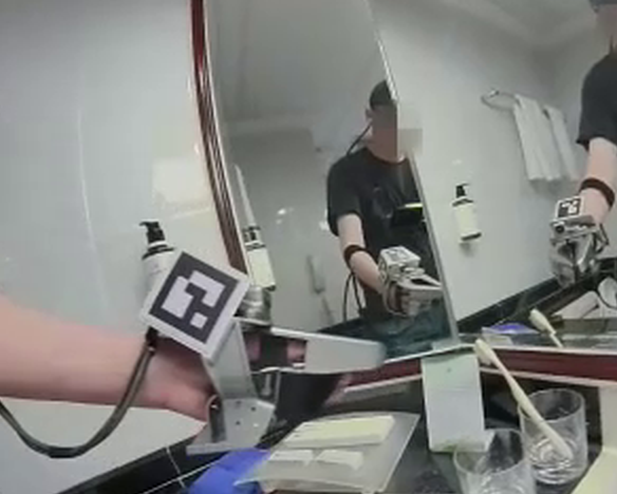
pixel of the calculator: Calculator not visible
distance the toothbrush at pixel (535, 416) to the spot at (286, 108): 6.6 feet
